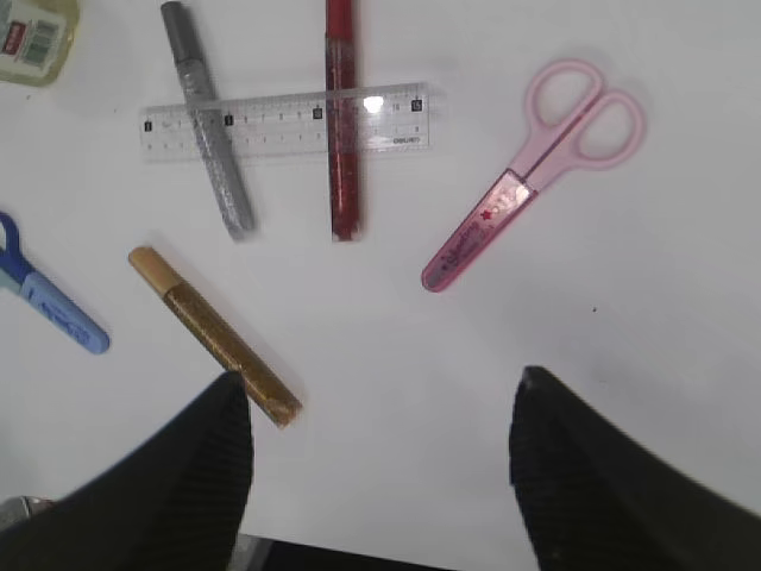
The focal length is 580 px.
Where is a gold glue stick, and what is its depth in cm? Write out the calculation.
Position in the image: (268, 391)
Edges: (137, 248), (292, 418)
Size in pixels = sqrt((292 - 137)^2 + (418 - 248)^2) = 230 px
Actual size: about 13.0 cm
Distance from the camera = focal length * actual size / size in pixels = 580 * 13.0 / 230 = 32.8 cm
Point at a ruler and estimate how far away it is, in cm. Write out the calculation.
Position in the image: (278, 125)
Edges: (282, 96), (287, 155)
Size in pixels = sqrt((287 - 282)^2 + (155 - 96)^2) = 59 px
Actual size: about 2.9 cm
Distance from the camera = focal length * actual size / size in pixels = 580 * 2.9 / 59 = 28.5 cm
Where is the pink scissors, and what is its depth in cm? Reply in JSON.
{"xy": [551, 151], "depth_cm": 26.3}
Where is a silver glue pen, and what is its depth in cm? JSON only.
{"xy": [215, 148], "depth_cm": 30.5}
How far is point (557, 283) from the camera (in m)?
0.269
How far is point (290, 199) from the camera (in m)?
0.310
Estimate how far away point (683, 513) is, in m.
0.070
